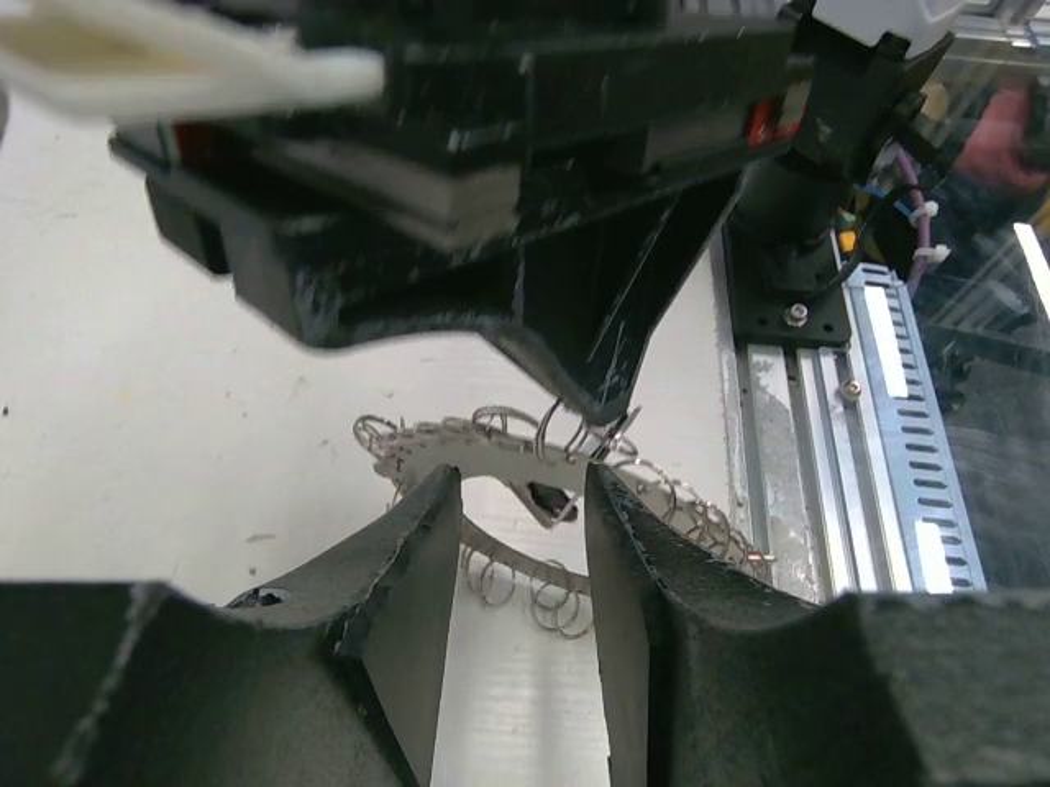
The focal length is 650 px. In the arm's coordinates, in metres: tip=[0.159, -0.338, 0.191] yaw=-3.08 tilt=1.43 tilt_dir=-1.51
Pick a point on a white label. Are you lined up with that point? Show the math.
White label: pixel (880, 315)
Where the gripper would land if lowered vertically: (526, 477)
Error right in the image: about 0.225 m
Error up in the image: about 0.198 m
Image right, in the arm's axes = (cos(yaw), sin(yaw)) = (cos(-3.08), sin(-3.08)) = (-0.998, -0.062)
Image up, in the arm's axes = (-sin(yaw), cos(yaw)) = (0.062, -0.998)
Move = error right * image right + error up * image up = 0.225 * (-0.998, -0.062) + 0.198 * (0.062, -0.998) = (-0.212, -0.212) m
New position = tip + move = (0.159, -0.338) + (-0.212, -0.212) = (-0.053, -0.550) m
Distance to move = sqrt((-0.212)^2 + (-0.212)^2) = 0.300 m
Lined up (within 0.02 m)? 0.300 >= 0.02, so no
